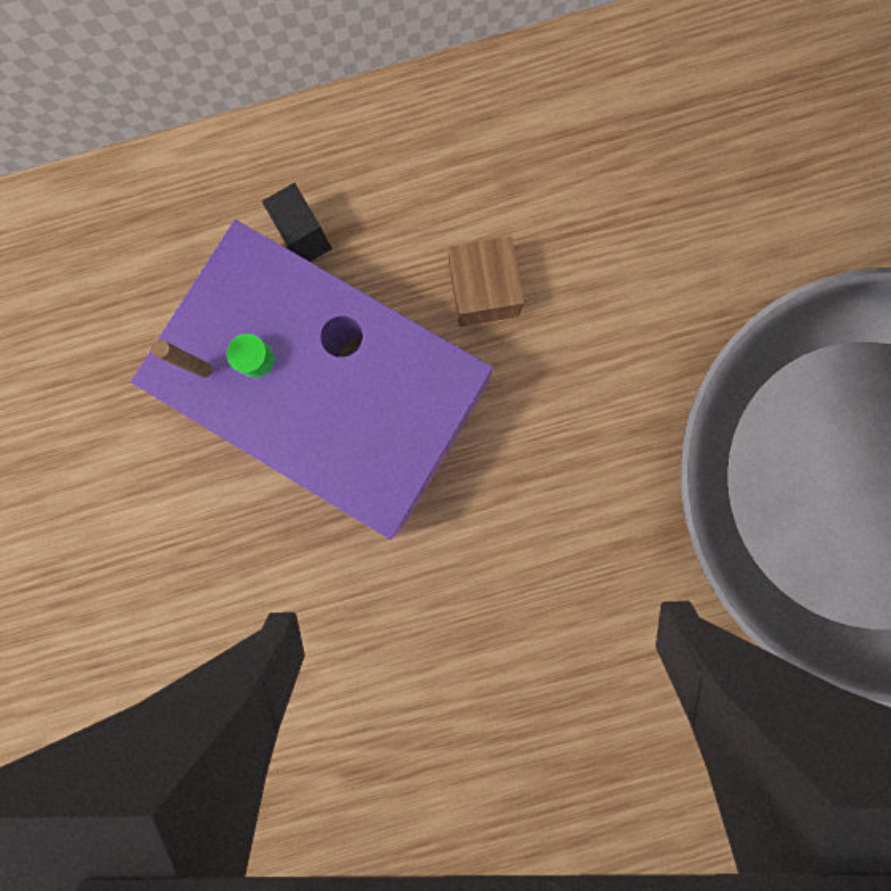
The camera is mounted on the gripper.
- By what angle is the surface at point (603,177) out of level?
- 0 degrees
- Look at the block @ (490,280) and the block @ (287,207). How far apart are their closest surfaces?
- 70 mm
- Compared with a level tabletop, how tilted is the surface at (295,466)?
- 0 degrees
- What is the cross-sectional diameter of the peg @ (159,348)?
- 8 mm
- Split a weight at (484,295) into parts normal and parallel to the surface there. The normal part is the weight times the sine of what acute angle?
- 90 degrees
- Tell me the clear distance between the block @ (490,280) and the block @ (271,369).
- 20 mm
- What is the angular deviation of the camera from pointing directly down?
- 5 degrees
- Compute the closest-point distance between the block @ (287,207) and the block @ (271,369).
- 5 mm
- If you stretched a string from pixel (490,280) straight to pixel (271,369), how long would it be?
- 127 mm
